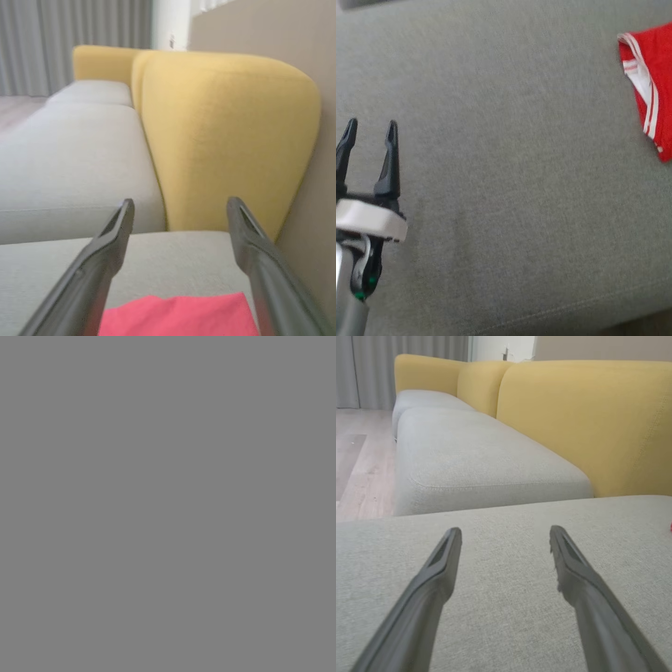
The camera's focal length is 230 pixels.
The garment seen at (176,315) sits 0.218 meters from the camera.
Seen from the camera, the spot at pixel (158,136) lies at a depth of 0.822 meters.
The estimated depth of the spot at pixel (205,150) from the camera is 0.473 meters.
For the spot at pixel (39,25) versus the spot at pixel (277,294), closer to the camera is the spot at pixel (277,294).
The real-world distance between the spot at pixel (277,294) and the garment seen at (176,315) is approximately 0.193 meters.
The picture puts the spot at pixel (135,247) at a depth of 0.402 meters.
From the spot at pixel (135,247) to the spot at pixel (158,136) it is 0.489 meters.
